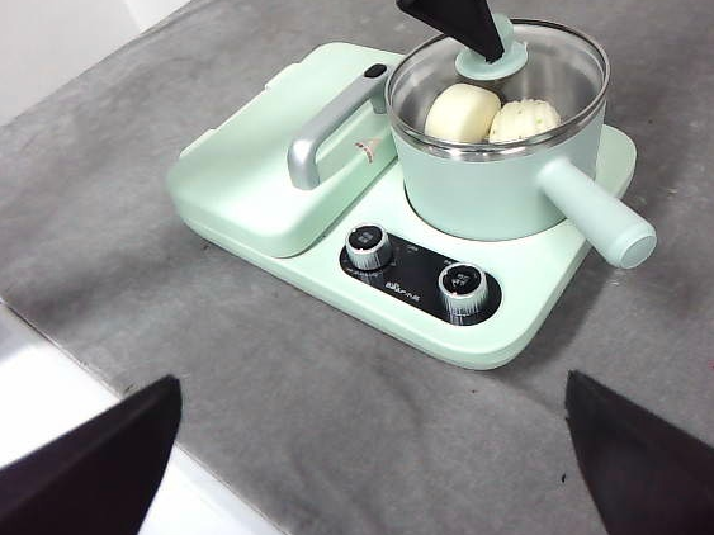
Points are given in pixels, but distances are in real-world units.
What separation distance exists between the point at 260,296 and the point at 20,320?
24.7 centimetres

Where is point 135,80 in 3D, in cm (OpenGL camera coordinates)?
(-32.4, 27.4, -84.4)

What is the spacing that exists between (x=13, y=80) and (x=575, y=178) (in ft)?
4.944

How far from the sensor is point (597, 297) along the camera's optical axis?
0.439m

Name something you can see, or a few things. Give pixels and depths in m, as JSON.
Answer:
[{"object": "table", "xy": [149, 232], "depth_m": 0.610}]

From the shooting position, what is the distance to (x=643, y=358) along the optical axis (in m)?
0.401

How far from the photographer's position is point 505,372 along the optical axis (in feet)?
1.368

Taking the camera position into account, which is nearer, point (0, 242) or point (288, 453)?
point (288, 453)

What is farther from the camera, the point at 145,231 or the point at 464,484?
the point at 145,231

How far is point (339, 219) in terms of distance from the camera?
48.0 centimetres

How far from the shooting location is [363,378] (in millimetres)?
440

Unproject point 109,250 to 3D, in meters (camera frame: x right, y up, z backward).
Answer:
(-0.257, 0.018, -0.606)

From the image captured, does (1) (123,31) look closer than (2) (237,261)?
No

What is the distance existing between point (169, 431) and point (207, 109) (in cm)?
69.0

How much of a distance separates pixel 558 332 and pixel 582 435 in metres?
0.334

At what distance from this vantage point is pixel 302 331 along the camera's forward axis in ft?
1.580

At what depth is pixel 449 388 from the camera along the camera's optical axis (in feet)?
1.374

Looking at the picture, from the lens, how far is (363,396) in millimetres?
430
